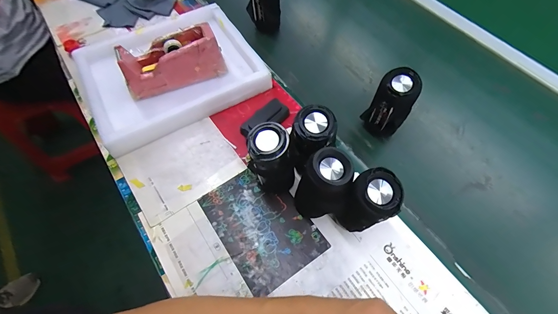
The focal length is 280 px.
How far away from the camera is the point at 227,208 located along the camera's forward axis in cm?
49.5

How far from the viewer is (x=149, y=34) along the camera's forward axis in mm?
659

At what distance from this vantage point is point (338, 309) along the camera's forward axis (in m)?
0.322

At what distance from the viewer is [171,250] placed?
462 millimetres

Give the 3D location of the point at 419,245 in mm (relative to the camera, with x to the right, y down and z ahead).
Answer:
(230, 146, 461)

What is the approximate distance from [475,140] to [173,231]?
0.614 m

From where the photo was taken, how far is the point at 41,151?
51.02 inches

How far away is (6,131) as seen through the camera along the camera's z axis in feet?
3.833

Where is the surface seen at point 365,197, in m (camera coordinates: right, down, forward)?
(0.109, 0.051, 0.354)

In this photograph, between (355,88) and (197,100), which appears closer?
(197,100)

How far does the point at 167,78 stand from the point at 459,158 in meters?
0.609

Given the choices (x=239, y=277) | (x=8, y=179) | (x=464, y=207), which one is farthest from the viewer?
(x=8, y=179)

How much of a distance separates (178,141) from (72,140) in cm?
104.1

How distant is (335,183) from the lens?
0.368 metres

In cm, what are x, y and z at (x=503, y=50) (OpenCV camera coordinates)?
(58.7, -28.0, 73.5)

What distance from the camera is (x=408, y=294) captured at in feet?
1.415

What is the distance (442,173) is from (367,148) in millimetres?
145

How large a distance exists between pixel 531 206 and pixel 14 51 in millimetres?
1529

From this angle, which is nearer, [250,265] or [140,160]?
[250,265]

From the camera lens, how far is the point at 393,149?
1.835 feet

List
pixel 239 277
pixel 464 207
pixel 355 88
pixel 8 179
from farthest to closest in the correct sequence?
pixel 8 179 > pixel 355 88 > pixel 464 207 > pixel 239 277

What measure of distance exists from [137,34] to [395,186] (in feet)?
2.114

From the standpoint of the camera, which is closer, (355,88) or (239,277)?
(239,277)
